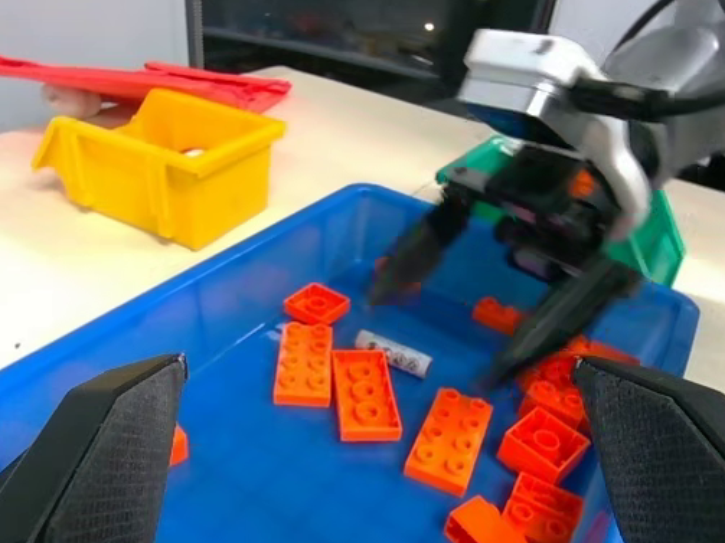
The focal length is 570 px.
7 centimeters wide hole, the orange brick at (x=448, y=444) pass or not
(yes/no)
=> Yes.
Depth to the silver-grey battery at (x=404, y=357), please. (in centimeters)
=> 32.6 centimeters.
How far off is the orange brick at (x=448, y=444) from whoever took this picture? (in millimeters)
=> 282 millimeters.
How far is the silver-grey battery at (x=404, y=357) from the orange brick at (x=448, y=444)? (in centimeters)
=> 6.3 centimeters.
